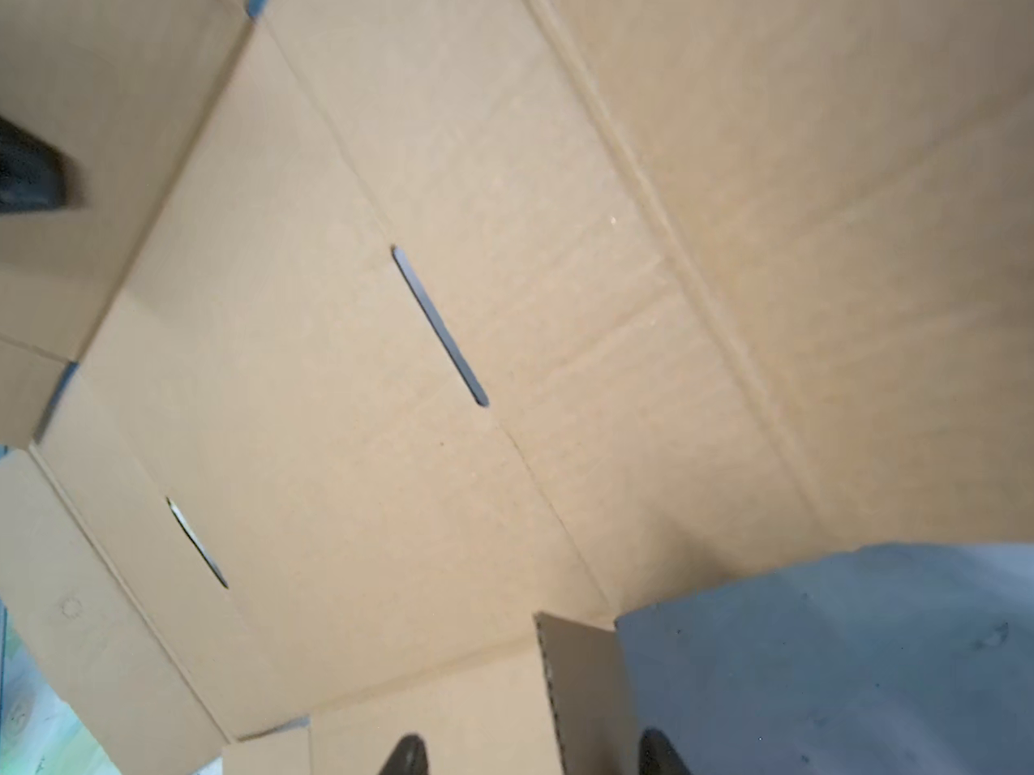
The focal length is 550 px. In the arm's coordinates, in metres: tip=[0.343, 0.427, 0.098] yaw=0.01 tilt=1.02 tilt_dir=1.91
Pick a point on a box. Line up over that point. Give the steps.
Box: pixel (748, 186)
Where the gripper would land: (653, 755)
Gap right in the image ≈ 0.055 m
Gap up in the image ≈ 0.075 m
Image right, in the arm's axes = (cos(yaw), sin(yaw)) = (cos(0.01), sin(0.01)) = (1.000, 0.010)
Image up, in the arm's axes = (-sin(yaw), cos(yaw)) = (-0.010, 1.000)
Move = gap right * image right + gap up * image up = 0.055 * (1.000, 0.010) + 0.075 * (-0.010, 1.000) = (0.054, 0.076) m
New position = tip + move = (0.343, 0.427) + (0.054, 0.076) = (0.397, 0.503) m
Length of the move = sqrt(0.054^2 + 0.076^2) = 0.093 m
Lined up to begin with (within 0.02 m)? 0.093 >= 0.02, so no
